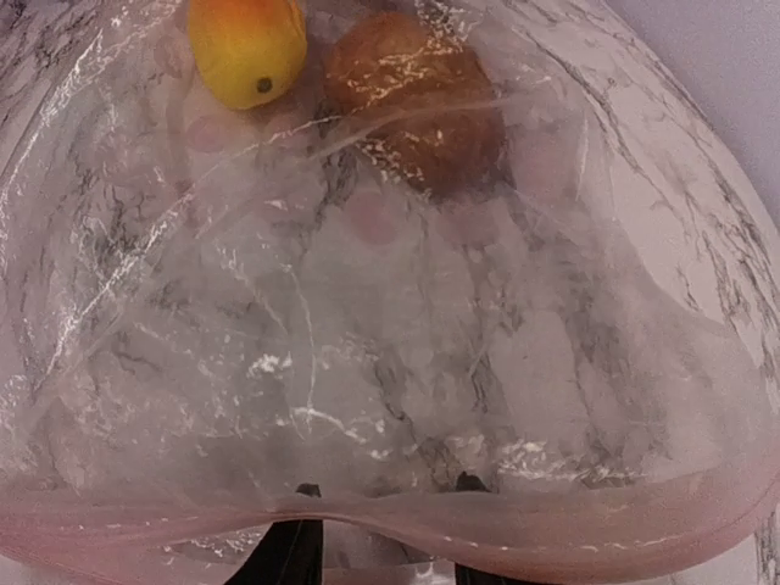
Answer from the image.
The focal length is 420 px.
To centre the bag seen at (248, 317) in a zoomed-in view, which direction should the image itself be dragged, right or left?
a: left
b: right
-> b: right
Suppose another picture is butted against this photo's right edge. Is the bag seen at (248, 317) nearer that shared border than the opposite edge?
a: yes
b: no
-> b: no
